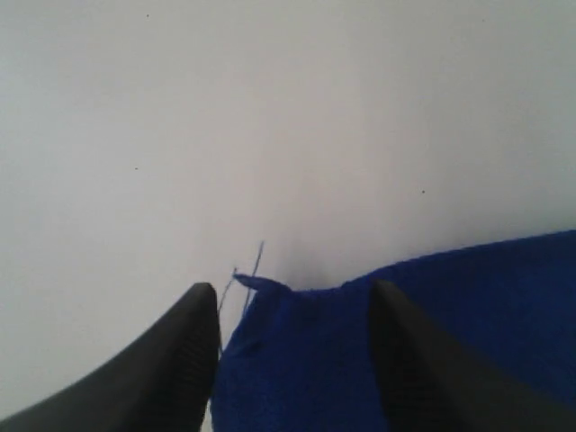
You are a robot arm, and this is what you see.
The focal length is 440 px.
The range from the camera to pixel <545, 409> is 6.4 centimetres.
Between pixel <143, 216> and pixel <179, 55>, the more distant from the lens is pixel <179, 55>.
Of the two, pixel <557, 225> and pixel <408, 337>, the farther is pixel <557, 225>.
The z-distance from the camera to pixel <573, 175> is 18.5 centimetres.
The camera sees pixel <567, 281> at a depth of 16.7 centimetres.
